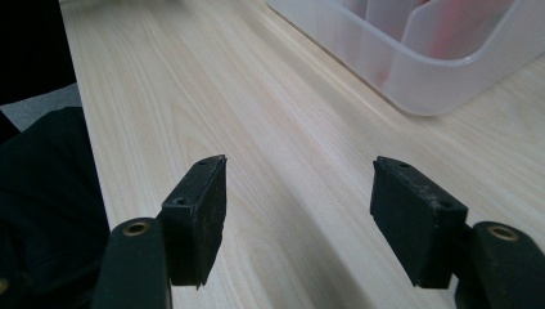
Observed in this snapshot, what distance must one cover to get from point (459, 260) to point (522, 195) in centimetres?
11.0

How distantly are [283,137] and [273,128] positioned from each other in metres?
0.01

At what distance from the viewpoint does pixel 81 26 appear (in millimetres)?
322

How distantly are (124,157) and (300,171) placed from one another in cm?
13.1

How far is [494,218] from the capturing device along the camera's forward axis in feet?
0.45

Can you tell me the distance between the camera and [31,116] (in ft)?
4.06

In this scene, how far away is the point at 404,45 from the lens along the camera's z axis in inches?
5.55

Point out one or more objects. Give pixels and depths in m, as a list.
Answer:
- dark sleeve (44, 193): 0.257 m
- bin (411, 71): 0.143 m

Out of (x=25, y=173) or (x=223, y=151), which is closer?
(x=223, y=151)

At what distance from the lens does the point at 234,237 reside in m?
0.16

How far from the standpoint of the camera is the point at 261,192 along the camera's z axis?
0.554 ft

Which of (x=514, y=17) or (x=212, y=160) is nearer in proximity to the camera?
(x=212, y=160)

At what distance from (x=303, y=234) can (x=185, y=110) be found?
0.14 meters

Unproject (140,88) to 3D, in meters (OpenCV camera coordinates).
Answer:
(-0.115, -0.059, 0.245)

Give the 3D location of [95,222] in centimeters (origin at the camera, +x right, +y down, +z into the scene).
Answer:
(-16.1, 6.1, 25.3)

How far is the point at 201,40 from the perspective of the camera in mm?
266

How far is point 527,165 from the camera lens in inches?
5.81

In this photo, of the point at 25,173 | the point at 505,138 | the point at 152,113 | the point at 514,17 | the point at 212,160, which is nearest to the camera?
the point at 212,160
